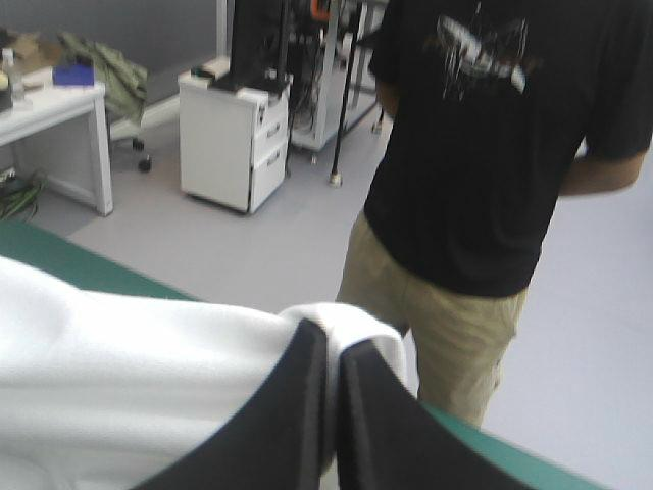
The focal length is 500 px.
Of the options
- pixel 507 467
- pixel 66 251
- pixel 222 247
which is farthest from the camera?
pixel 222 247

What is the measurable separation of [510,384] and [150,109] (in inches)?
112.64

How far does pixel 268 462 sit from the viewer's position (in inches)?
2.52

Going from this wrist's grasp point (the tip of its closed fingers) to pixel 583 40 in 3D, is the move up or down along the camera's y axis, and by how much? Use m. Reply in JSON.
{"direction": "up", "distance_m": 0.275}

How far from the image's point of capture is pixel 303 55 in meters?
3.19

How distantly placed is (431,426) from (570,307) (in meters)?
2.52

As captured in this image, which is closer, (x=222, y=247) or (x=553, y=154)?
(x=553, y=154)

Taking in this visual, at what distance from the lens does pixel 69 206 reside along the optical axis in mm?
2527

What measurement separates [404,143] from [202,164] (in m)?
1.93

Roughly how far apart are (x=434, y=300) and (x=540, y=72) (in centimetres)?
44.2

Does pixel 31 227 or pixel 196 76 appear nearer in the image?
pixel 31 227

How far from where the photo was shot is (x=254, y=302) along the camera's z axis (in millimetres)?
2125

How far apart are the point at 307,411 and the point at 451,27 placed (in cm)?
75.9

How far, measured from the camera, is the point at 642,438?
5.707 ft

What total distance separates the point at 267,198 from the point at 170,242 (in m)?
0.66

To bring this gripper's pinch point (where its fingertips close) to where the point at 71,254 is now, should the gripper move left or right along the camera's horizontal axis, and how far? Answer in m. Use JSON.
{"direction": "left", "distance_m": 0.483}

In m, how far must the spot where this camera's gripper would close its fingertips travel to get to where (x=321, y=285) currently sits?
2.18

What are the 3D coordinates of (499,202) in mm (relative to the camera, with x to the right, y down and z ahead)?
(284, -31, 825)

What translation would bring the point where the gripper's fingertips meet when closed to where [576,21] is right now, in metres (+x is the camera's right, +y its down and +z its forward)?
(0.333, -0.297, 0.554)

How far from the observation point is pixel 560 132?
75.3 centimetres

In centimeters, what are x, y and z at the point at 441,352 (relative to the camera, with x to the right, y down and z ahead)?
(23.3, 26.3, 101.5)

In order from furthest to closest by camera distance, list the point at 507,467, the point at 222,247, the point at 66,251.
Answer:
1. the point at 222,247
2. the point at 66,251
3. the point at 507,467

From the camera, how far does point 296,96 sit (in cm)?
329.3

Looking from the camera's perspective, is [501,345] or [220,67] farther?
[220,67]

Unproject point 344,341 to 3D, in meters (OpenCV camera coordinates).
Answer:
(0.004, 0.025, 0.104)

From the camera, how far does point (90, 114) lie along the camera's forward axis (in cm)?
224.3

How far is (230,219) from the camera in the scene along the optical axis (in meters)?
2.64
